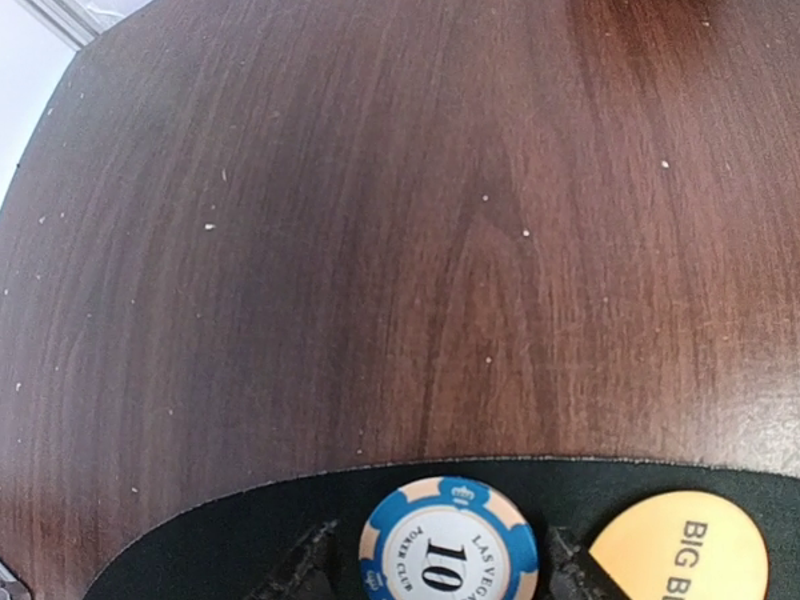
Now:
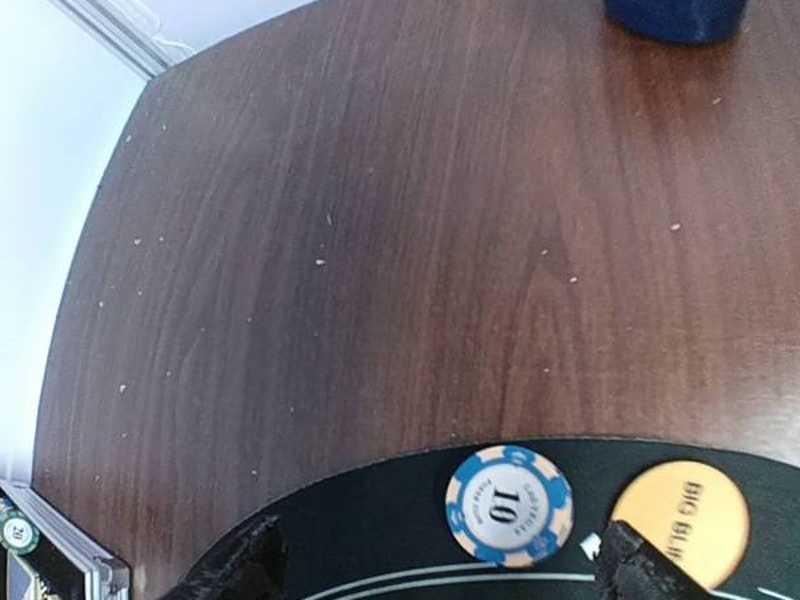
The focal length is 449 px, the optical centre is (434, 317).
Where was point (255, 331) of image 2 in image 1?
[137, 315]
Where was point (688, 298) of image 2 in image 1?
[688, 257]
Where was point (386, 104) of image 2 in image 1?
[302, 42]
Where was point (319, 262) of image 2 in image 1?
[208, 226]
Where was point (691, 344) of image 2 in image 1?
[695, 321]
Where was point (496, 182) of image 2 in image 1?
[425, 114]
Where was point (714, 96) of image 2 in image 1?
[702, 19]
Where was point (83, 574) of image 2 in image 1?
out of view
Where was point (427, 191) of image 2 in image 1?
[338, 131]
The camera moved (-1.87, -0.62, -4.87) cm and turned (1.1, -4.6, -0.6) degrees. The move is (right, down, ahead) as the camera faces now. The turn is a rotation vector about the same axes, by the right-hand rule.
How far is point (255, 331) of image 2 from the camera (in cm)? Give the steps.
Match in image 1: (137, 315)
Lens distortion: too large to triangulate
Estimated depth ~ 21.6 cm
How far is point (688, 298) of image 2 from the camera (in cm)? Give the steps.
Match in image 1: (688, 257)
Lens distortion: too large to triangulate
Estimated depth ~ 15.0 cm
